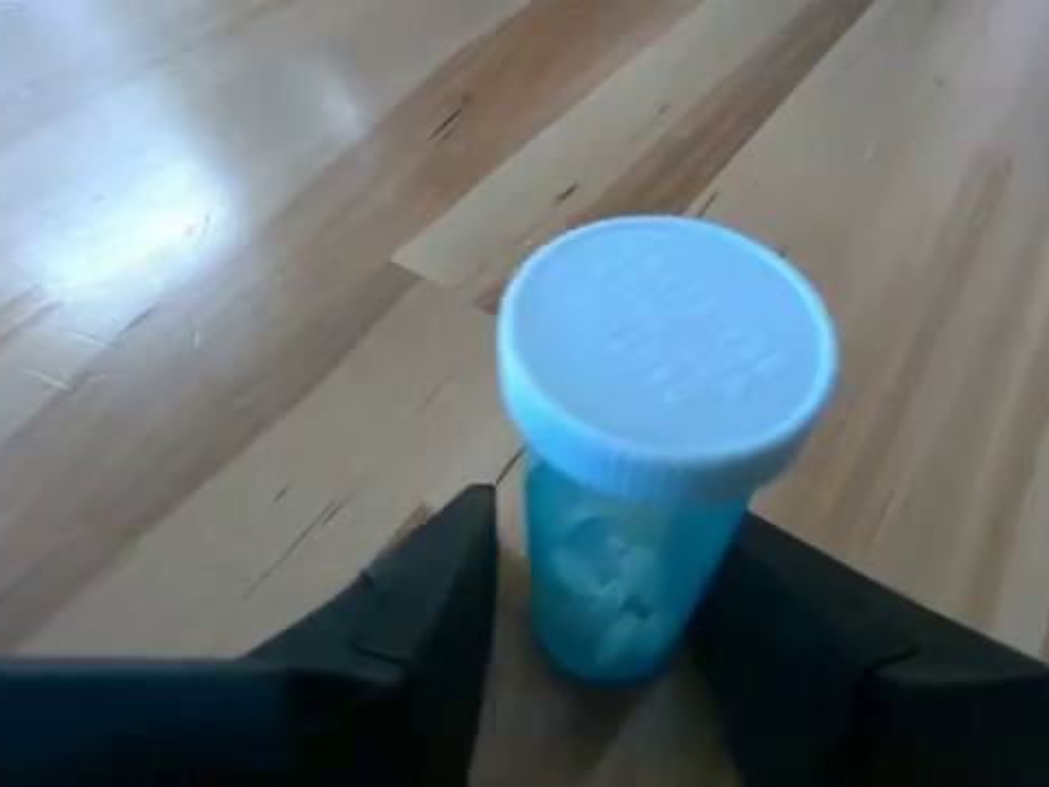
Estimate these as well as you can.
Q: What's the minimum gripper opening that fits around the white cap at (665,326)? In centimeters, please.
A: 2.6 centimeters
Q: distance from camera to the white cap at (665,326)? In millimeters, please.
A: 57 millimeters
